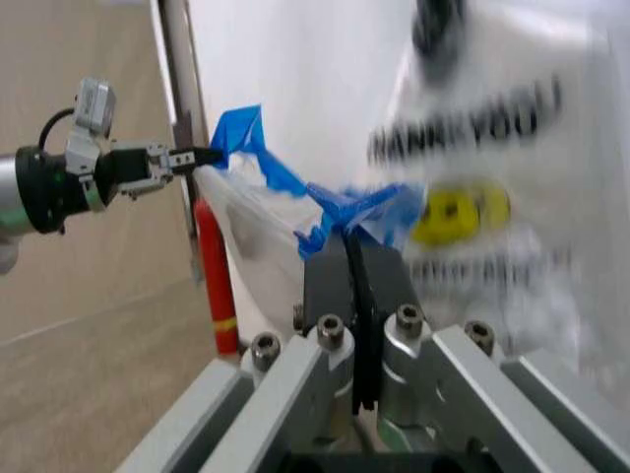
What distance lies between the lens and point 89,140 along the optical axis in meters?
0.327

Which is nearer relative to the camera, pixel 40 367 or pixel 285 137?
pixel 285 137

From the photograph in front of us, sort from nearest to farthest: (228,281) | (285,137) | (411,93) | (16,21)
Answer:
1. (411,93)
2. (285,137)
3. (228,281)
4. (16,21)

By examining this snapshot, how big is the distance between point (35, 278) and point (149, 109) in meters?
0.966

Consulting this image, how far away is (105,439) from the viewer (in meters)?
0.859

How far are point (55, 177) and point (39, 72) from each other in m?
1.985

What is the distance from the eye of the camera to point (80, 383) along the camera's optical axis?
1173 mm

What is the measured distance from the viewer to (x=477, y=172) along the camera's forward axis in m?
0.414

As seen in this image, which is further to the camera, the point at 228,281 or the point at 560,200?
the point at 228,281

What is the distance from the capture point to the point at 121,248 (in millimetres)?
1929

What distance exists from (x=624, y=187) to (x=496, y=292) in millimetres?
148

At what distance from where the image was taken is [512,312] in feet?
1.286

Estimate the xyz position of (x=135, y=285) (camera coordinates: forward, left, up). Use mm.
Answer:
(1972, 1096, -216)

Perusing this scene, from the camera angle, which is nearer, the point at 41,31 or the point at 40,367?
the point at 40,367

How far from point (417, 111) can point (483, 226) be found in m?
0.147

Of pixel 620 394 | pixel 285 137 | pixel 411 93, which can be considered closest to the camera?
pixel 620 394

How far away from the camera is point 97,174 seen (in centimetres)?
31.9

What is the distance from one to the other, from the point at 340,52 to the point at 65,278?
6.266 feet

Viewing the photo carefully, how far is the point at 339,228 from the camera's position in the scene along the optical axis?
0.452 ft

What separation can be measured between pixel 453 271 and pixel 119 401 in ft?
3.510

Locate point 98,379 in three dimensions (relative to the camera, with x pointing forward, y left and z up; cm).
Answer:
(116.9, 78.8, -39.1)

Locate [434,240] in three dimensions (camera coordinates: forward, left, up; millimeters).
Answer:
(446, -173, -2)

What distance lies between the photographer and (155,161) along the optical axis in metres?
0.340
